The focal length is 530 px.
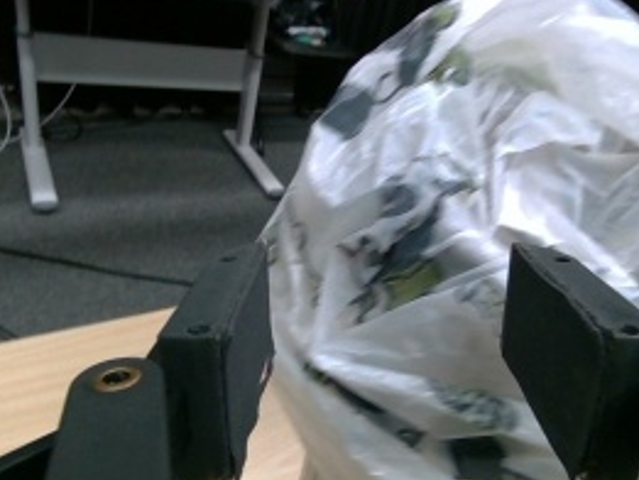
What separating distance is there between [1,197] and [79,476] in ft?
5.929

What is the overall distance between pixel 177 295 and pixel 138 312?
11.8 centimetres

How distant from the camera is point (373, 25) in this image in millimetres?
2384

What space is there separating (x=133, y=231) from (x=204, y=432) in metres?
1.628

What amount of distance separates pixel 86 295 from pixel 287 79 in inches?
63.70

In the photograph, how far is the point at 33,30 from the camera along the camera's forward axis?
169.2 cm

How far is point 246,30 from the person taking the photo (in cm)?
201.8

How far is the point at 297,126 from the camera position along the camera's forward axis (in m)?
2.589

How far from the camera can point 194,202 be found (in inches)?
72.13

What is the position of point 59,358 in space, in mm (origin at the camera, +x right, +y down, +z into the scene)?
(-190, 87, 395)

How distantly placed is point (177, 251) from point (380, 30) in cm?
145.7

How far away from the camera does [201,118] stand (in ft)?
7.942

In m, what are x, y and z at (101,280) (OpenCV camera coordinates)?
(-0.568, 0.107, 1.411)

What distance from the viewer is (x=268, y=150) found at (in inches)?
90.07

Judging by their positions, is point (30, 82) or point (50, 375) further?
point (30, 82)

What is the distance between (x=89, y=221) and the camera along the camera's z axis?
160.4 cm

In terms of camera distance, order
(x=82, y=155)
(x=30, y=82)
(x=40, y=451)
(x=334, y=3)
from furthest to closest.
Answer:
1. (x=334, y=3)
2. (x=82, y=155)
3. (x=30, y=82)
4. (x=40, y=451)

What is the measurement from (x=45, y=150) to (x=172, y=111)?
0.629m

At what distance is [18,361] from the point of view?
0.386 metres

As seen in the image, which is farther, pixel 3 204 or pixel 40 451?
pixel 3 204

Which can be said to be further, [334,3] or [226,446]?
[334,3]

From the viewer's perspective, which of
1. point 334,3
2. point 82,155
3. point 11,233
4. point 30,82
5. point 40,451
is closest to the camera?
point 40,451

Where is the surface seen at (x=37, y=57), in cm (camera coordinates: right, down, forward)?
(-87.8, -56.9, 171.8)
